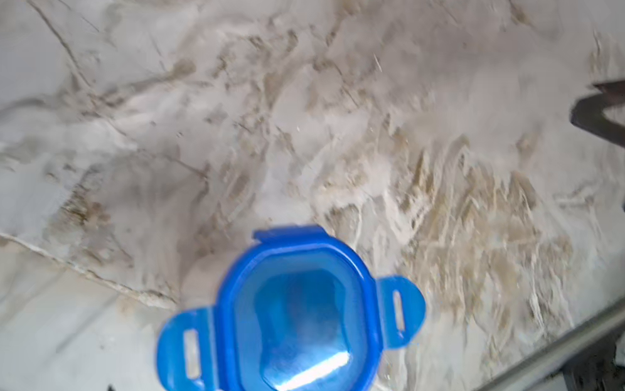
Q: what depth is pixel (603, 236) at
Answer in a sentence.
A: Looking through the camera, pixel (603, 236) is about 536 mm away.
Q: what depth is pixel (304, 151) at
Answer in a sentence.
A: Looking through the camera, pixel (304, 151) is about 369 mm away.
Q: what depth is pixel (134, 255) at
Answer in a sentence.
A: Looking through the camera, pixel (134, 255) is about 298 mm away.
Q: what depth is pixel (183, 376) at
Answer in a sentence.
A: Looking through the camera, pixel (183, 376) is about 168 mm away.
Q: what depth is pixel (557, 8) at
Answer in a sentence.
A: Looking through the camera, pixel (557, 8) is about 548 mm away.
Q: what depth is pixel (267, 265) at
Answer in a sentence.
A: Looking through the camera, pixel (267, 265) is about 190 mm away.
